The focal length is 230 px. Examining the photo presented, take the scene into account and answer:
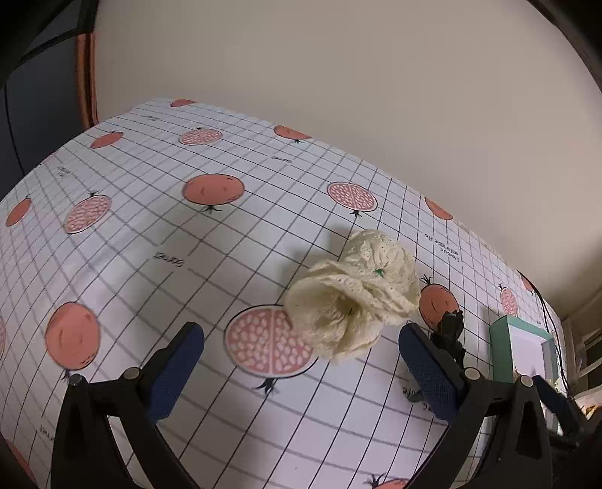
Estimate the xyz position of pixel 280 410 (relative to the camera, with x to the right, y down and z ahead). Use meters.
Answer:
(-0.012, 0.103, 0.134)

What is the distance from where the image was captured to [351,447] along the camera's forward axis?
0.410 feet

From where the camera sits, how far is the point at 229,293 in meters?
0.173

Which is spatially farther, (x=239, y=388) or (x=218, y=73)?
(x=218, y=73)

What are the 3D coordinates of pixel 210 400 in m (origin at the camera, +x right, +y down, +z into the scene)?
(-0.058, 0.092, 0.126)

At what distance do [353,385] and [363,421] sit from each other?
0.101 ft

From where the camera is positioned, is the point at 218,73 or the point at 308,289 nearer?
the point at 308,289

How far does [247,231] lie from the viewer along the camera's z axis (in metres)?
0.212

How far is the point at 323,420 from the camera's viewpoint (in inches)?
5.33

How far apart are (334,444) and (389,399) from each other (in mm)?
59

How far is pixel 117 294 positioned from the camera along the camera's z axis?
0.145 meters

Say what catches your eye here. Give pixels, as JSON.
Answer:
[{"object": "cream lace cloth", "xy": [354, 297]}]

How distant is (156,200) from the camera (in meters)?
0.209

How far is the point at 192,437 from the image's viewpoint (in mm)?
106

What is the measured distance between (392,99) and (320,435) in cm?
40.5

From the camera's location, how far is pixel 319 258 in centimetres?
21.3

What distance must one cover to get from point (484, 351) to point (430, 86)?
0.367 meters

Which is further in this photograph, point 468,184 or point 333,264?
point 468,184
